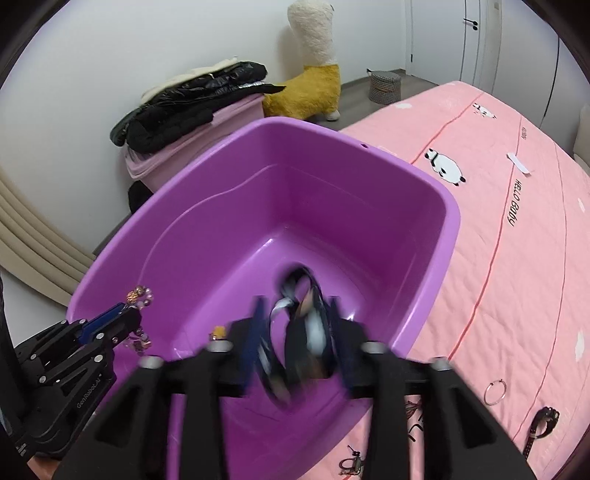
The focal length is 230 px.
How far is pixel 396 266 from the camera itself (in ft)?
0.845

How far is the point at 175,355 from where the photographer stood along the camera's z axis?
292 millimetres

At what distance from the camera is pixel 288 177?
0.296m

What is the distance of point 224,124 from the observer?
2.638 feet

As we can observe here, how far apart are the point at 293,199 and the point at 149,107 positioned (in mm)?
817

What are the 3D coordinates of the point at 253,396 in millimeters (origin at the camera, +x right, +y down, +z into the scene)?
(-58, 195, 261)

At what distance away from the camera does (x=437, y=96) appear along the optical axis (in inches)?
23.89

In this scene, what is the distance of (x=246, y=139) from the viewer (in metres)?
0.237

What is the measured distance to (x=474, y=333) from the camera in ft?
0.827

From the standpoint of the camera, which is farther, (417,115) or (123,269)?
(417,115)

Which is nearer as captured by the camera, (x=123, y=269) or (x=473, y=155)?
(x=123, y=269)

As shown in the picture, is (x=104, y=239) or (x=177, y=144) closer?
(x=177, y=144)

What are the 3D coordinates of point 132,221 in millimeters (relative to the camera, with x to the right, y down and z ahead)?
(-165, -31, 185)

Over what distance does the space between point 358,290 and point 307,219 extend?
13.1cm

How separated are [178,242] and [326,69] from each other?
1.443 m

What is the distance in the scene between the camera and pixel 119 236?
178 mm

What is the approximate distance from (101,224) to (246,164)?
146.5 centimetres

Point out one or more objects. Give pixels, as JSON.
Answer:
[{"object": "blurred dark spotted band", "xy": [295, 332]}]
